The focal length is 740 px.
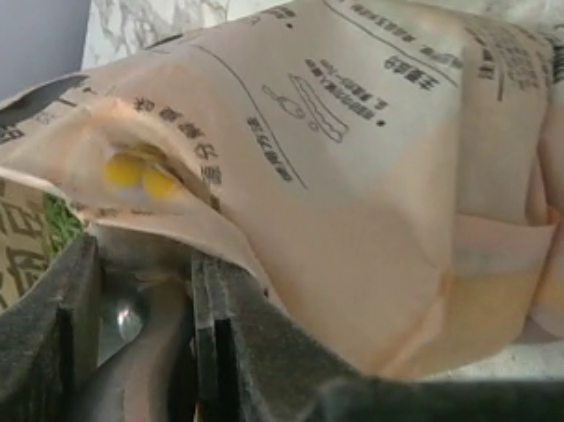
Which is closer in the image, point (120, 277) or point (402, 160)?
point (120, 277)

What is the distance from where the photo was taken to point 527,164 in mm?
221

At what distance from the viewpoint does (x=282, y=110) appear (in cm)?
17.8

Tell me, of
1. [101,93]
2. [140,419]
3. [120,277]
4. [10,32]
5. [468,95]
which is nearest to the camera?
[140,419]

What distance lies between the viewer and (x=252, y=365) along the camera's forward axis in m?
0.082

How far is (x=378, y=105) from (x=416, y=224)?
0.034 metres

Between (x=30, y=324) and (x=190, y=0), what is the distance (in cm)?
46.0

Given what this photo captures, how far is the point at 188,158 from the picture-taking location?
0.147 meters

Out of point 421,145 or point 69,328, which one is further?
point 421,145

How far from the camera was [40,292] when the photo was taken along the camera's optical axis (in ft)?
0.347

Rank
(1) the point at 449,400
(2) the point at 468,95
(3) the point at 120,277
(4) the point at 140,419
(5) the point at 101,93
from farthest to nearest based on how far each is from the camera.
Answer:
(2) the point at 468,95, (5) the point at 101,93, (3) the point at 120,277, (4) the point at 140,419, (1) the point at 449,400

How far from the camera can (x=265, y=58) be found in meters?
0.189

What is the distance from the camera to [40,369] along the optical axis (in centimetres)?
8.2

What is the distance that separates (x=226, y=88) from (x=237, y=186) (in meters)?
0.030

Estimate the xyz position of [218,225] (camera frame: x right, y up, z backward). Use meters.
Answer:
(-0.012, -0.003, -0.139)

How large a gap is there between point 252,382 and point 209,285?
0.125 feet

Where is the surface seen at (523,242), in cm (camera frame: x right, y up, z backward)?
(6.7, -0.8, -21.8)

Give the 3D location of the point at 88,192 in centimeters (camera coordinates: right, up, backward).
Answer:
(-3.6, 0.3, -13.3)

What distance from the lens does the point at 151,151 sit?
14.7 centimetres

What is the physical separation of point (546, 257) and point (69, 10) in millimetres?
653

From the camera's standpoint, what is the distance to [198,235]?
132 millimetres

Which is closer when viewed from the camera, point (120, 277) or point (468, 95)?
point (120, 277)

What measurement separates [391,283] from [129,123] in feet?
0.230
